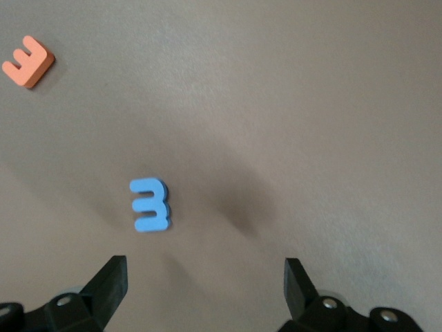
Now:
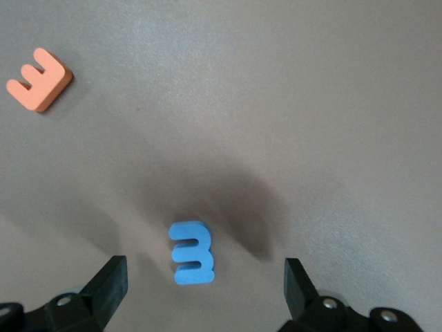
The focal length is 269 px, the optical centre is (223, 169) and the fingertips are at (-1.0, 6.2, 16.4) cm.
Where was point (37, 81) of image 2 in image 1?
[25, 62]
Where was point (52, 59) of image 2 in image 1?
[37, 45]
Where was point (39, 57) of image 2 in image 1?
[27, 43]
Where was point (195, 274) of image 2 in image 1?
[151, 222]
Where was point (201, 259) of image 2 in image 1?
[156, 209]
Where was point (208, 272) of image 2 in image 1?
[163, 220]
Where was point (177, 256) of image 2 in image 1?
[136, 207]
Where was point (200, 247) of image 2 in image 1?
[155, 198]
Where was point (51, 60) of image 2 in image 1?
[36, 45]
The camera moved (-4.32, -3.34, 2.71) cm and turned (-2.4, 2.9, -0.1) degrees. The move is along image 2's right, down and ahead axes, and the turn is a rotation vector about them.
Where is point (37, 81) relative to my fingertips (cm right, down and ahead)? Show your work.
Match in image 1: (25, 62)
Lens distortion: small
Corrected for the turn = (25, 62) rotated by (2.4, -2.9, 0.1) degrees = (-1, 44)
Shift in x = -1 - 37 = -38 px
Pixels from centre = -1 - 223 = -224 px
Depth = (focal length * move right - pixels from centre * move ahead) / shift = (269 * (-4.32) - (-224) * 2.71) / (-38) = (-1162.08 - (-607.04)) / (-38) = -555.04 / (-38) = 14.6 cm
Right of the camera = (x - centre x) * depth / focal length = (37 - 223) * 14.6 / 269 = -10.1 cm
Down from the camera = (y - centre y) * depth / focal length = (81 - 169) * 14.6 / 269 = -4.8 cm
Offset = (right, down, depth) - fingertips = (-10.1, -4.8, 14.6) - (-1.0, 6.2, 16.4) = (-9.1, -11.0, -1.8) cm
Between the fingers? no
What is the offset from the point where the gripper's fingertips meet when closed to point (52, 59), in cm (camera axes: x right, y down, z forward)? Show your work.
Match in image 1: (37, 45)
Lens distortion: small
Corrected for the turn = (37, 45) rotated by (2.4, -2.9, 0.1) degrees = (12, 26)
Shift in x = 12 - 52 = -40 px
Pixels from centre = 12 - 223 = -211 px
Depth = (focal length * move right - pixels from centre * move ahead) / shift = (269 * (-4.32) - (-211) * 2.71) / (-40) = (-1162.08 - (-571.81)) / (-40) = -590.27 / (-40) = 14.8 cm
Right of the camera = (x - centre x) * depth / focal length = (52 - 223) * 14.8 / 269 = -9.4 cm
Down from the camera = (y - centre y) * depth / focal length = (59 - 169) * 14.8 / 269 = -6.1 cm
Offset = (right, down, depth) - fingertips = (-9.4, -6.1, 14.8) - (-1.0, 6.2, 16.4) = (-8.4, -12.3, -1.6) cm
Between the fingers? no
